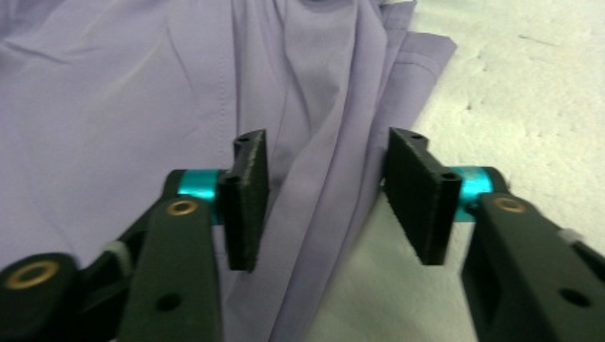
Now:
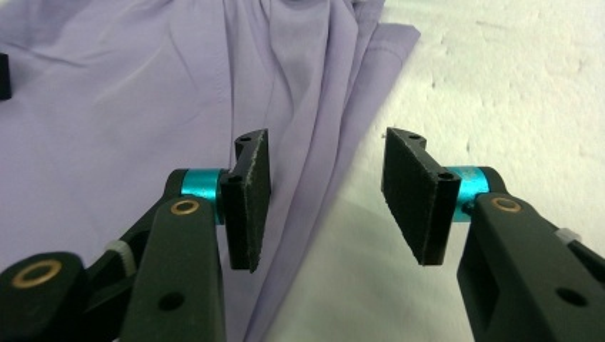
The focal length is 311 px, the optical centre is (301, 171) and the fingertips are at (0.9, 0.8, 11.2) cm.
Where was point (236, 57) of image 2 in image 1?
[243, 64]
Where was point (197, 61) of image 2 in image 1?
[198, 66]
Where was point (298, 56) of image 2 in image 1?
[319, 68]
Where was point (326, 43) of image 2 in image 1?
[351, 54]
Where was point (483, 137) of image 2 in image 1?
[527, 174]
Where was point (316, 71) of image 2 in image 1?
[339, 88]
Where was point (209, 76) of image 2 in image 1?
[211, 83]
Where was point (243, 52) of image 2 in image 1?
[252, 58]
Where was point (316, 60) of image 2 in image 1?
[340, 75]
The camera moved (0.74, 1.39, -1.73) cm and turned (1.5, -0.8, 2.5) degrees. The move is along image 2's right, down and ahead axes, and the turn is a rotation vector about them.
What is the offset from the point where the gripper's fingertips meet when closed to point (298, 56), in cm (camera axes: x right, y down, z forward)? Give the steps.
Match in image 1: (319, 68)
Lens distortion: small
Without the rotation = (319, 68) rotated by (-1.5, 0.8, -2.5) degrees = (319, 76)
Shift in x = 319 - 298 = 21 px
Pixels from centre = 319 - 301 = 18 px
Depth = (focal length * move right - pixels from centre * move ahead) / shift = (311 * 0.74 - 18 * (-1.73)) / 21 = (230.14 - (-31.14)) / 21 = 261.28 / 21 = 12.4 cm
Right of the camera = (x - centre x) * depth / focal length = (298 - 301) * 12.4 / 311 = -0.1 cm
Down from the camera = (y - centre y) * depth / focal length = (56 - 171) * 12.4 / 311 = -4.6 cm
Offset = (right, down, depth) - fingertips = (-0.1, -4.6, 12.4) - (0.9, 0.8, 11.2) = (-1.0, -5.4, 1.2) cm
Between the fingers? no
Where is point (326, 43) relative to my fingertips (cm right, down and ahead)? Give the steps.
Match in image 1: (351, 54)
Lens distortion: small
Without the rotation = (351, 54) rotated by (-1.5, 0.8, -2.5) degrees = (350, 61)
Shift in x = 350 - 326 = 24 px
Pixels from centre = 350 - 301 = 49 px
Depth = (focal length * move right - pixels from centre * move ahead) / shift = (311 * 0.74 - 49 * (-1.73)) / 24 = (230.14 - (-84.77)) / 24 = 314.91 / 24 = 13.1 cm
Right of the camera = (x - centre x) * depth / focal length = (326 - 301) * 13.1 / 311 = 1.1 cm
Down from the camera = (y - centre y) * depth / focal length = (43 - 171) * 13.1 / 311 = -5.4 cm
Offset = (right, down, depth) - fingertips = (1.1, -5.4, 13.1) - (0.9, 0.8, 11.2) = (0.2, -6.2, 1.9) cm
Between the fingers? no
